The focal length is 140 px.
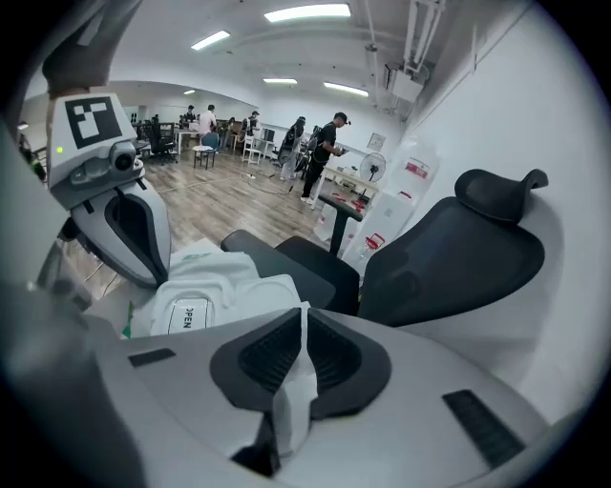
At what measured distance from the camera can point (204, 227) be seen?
4.422 ft

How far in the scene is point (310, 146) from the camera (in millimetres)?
2187

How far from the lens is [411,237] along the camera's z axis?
53.2cm

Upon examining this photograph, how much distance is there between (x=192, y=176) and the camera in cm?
221.1

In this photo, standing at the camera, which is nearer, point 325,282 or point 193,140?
point 325,282

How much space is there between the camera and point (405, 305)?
33.0cm

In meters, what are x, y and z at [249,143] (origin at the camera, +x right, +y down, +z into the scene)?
(-1.835, -3.159, 3.946)

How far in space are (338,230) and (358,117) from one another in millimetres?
4737

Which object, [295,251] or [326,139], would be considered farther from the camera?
[326,139]

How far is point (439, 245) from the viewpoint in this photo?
0.36m

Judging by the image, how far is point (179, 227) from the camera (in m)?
1.22

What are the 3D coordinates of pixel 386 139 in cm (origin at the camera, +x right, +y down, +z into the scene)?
(233.3, -303.2, 345.4)

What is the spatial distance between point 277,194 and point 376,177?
2523 mm

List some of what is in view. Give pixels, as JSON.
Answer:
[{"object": "thin white sheet", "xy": [289, 401]}]

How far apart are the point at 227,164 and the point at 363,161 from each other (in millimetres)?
3568

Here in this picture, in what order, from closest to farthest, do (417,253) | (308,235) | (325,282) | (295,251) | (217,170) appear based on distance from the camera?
(325,282) → (417,253) → (295,251) → (308,235) → (217,170)

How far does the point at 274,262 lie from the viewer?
28.2 cm

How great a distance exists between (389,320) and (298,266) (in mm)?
300
